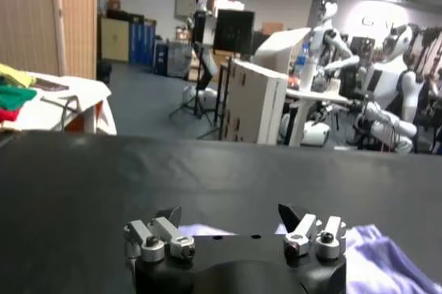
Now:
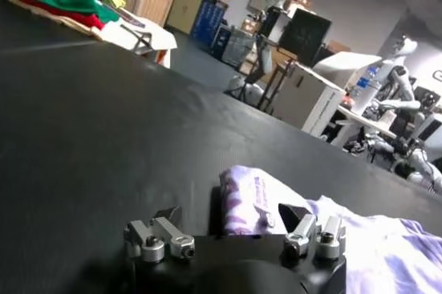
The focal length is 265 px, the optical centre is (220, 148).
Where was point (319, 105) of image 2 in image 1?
[268, 98]
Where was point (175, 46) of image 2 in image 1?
[108, 93]
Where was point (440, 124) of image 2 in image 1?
[381, 72]
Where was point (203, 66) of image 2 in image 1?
[151, 88]
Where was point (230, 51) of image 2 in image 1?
[173, 64]
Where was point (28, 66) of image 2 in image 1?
out of view
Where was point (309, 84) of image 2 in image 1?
[252, 80]
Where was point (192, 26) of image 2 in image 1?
[128, 52]
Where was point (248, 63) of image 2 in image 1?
[194, 70]
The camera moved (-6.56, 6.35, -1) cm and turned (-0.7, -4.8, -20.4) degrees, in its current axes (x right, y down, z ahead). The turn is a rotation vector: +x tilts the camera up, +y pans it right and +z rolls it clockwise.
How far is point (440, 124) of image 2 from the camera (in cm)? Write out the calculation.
In image 1: (381, 72)
Lens distortion: small
Without the rotation = (381, 72) rotated by (0.7, 4.8, 20.4) degrees = (432, 133)
Shift in y = 133 - 124 = 9 px, too small to triangulate
Depth ~ 183.4 cm
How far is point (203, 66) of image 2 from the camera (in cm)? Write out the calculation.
In image 1: (151, 88)
Lens distortion: small
Without the rotation = (151, 88) rotated by (0.7, 4.8, 20.4) degrees = (199, 69)
Shift in x = 199 - 203 = -4 px, too small to triangulate
Depth ~ 484.8 cm
